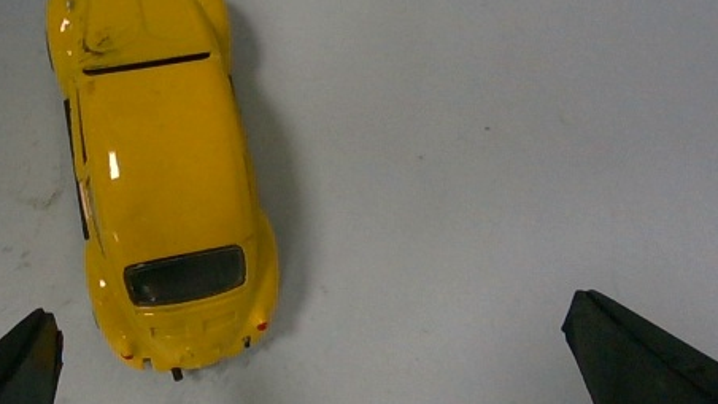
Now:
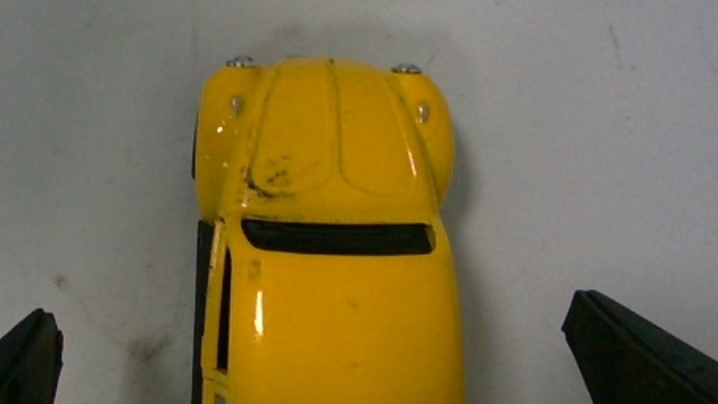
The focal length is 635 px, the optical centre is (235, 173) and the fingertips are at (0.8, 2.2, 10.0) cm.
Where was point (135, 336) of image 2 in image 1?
[34, 194]
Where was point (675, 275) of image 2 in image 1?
[408, 83]
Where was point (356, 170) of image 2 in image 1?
[156, 28]
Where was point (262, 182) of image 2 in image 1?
[94, 46]
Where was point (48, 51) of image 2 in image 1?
out of view
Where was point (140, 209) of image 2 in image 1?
[20, 105]
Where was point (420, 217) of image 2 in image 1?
[203, 49]
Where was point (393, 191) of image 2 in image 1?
[183, 36]
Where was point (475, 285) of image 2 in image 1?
[272, 113]
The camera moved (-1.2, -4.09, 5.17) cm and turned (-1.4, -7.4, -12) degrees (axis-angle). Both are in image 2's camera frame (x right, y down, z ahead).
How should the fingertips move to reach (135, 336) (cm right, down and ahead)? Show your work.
Same point in image 1: (34, 194)
Lens distortion: small
With the camera's turn undone = (34, 194) rotated by (1.4, 7.4, 12) degrees = (122, 146)
Shift in y = 146 - 336 = -190 px
Pixels from centre = 146 - 173 = -27 px
Depth = (focal length * move down - pixels from centre * move ahead) / shift = (635 * (-4.09) - (-27) * 5.17) / (-190) = (-2597.15 - (-139.59)) / (-190) = -2457.56 / (-190) = 12.9 cm
Right of the camera = (x - centre x) * depth / focal length = (135 - 235) * 12.9 / 635 = -2.0 cm
Down from the camera = (y - centre y) * depth / focal length = (336 - 173) * 12.9 / 635 = 3.3 cm
From the fingertips = (right, down, depth) - fingertips = (-2.0, 3.3, 12.9) - (0.8, 2.2, 10.0) = (-2.8, 1.1, 2.9) cm
Between the fingers? no
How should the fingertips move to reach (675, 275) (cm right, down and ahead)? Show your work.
Same point in image 1: (408, 83)
Lens distortion: small
With the camera's turn undone = (408, 83) rotated by (1.4, 7.4, 12) degrees = (518, 111)
Shift in y = 111 - 275 = -164 px
Pixels from centre = 111 - 173 = -62 px
Depth = (focal length * move down - pixels from centre * move ahead) / shift = (635 * (-4.09) - (-62) * 5.17) / (-164) = (-2597.15 - (-320.54)) / (-164) = -2276.61 / (-164) = 13.9 cm
Right of the camera: about 9.8 cm
Down from the camera: about 2.3 cm
From the fingertips = (right, down, depth) - fingertips = (9.8, 2.3, 13.9) - (0.8, 2.2, 10.0) = (9.0, 0.1, 3.9) cm
Between the fingers? no
